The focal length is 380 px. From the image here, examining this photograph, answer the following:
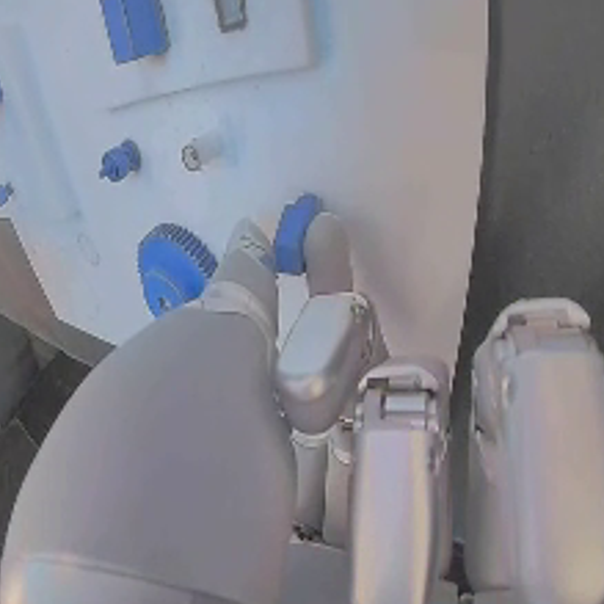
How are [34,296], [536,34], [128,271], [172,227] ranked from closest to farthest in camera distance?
1. [536,34]
2. [172,227]
3. [128,271]
4. [34,296]

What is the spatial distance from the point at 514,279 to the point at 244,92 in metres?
0.114

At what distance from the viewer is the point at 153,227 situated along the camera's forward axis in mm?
200

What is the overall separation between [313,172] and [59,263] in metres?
0.266

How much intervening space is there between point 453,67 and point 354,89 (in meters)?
0.032

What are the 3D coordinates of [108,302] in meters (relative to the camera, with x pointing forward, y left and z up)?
(0.275, 0.155, 0.001)

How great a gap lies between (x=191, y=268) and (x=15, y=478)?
0.994 m

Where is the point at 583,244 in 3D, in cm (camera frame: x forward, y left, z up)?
(10.8, -9.6, 1.7)

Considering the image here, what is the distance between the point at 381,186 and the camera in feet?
0.418

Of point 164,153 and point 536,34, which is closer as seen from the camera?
point 536,34

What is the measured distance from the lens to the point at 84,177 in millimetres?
203

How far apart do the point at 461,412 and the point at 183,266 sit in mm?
149

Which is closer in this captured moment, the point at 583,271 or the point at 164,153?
the point at 583,271

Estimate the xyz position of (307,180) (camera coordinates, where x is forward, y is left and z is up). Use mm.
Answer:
(140, -2, 37)

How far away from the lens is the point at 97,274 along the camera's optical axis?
262mm

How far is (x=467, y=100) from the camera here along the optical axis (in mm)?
101

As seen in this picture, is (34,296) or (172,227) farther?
(34,296)

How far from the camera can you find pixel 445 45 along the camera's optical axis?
9.6 centimetres

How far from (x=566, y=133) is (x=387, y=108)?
5.7 centimetres

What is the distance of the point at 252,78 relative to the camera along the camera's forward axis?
127mm

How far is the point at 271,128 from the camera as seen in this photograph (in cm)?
13.4

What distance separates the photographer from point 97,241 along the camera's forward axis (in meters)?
0.236

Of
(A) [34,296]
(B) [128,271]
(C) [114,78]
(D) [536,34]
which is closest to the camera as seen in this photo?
(D) [536,34]
